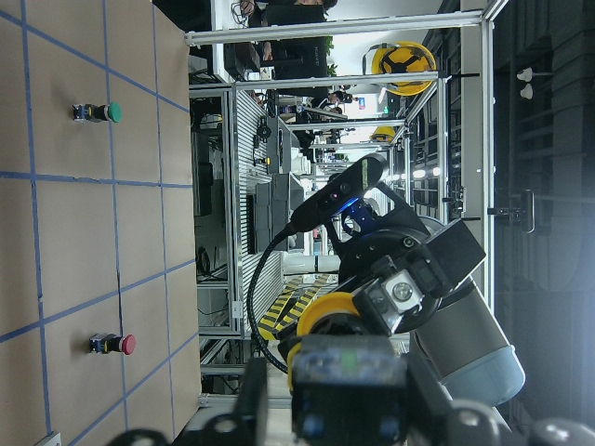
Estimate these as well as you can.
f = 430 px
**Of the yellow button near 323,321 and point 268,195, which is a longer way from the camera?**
Point 268,195 is further away.

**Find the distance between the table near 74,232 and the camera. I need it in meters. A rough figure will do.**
About 0.80 m.

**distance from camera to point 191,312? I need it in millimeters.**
1389 mm, roughly.

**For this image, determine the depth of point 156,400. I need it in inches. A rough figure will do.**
That's 44 in.

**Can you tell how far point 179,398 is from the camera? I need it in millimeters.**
Somewhere near 1273 mm.

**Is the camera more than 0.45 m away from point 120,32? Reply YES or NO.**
YES.

